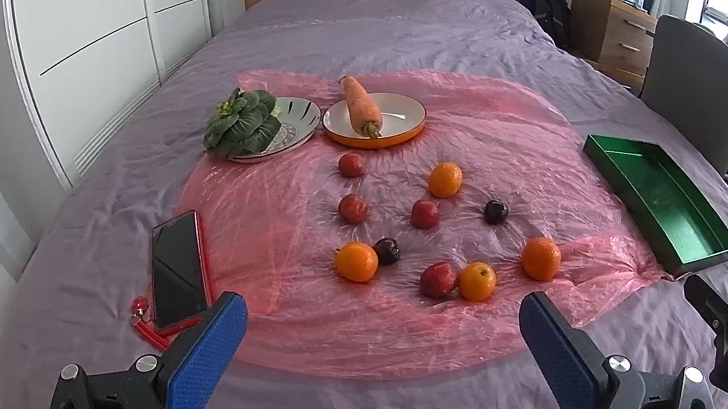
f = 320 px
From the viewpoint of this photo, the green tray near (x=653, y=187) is 42.2 cm away.
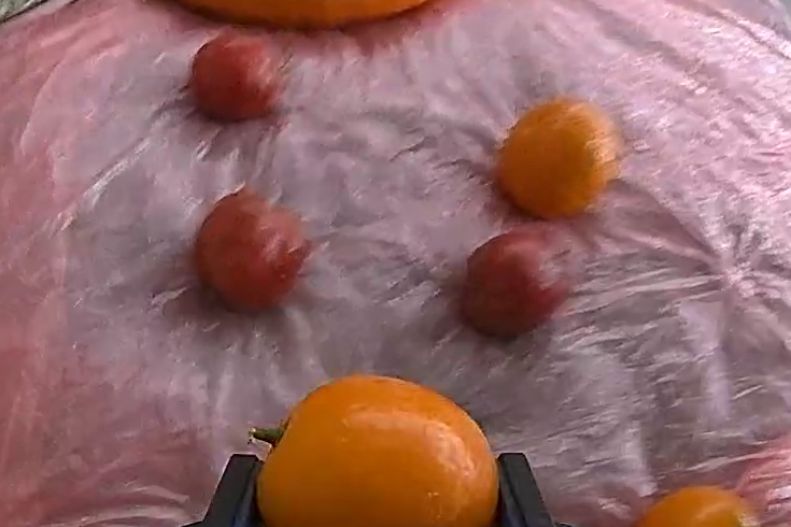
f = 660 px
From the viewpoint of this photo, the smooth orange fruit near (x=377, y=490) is 9.4 cm away.
